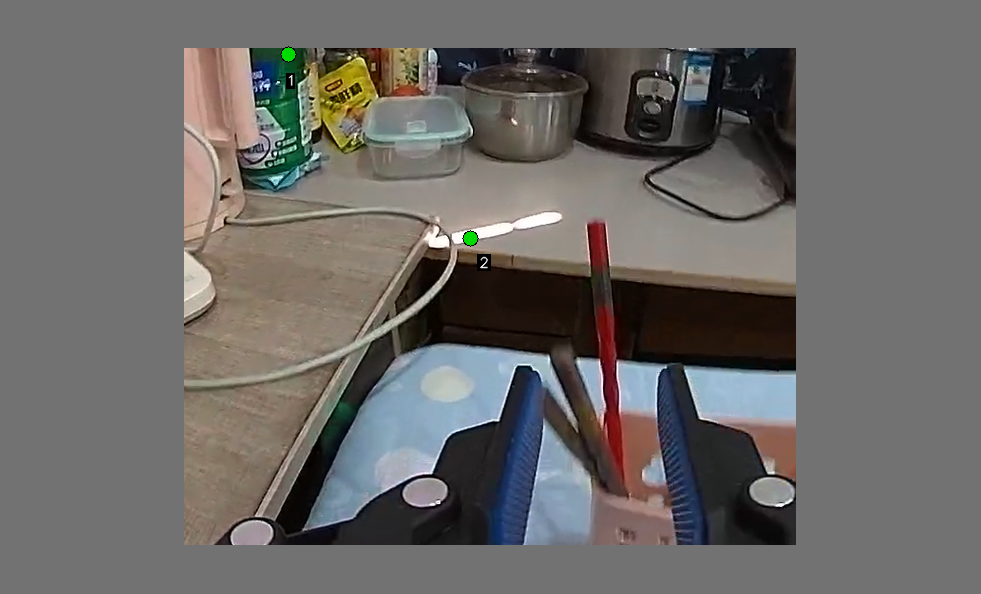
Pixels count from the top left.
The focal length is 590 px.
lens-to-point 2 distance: 648 mm
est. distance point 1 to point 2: 333 mm
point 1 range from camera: 662 mm
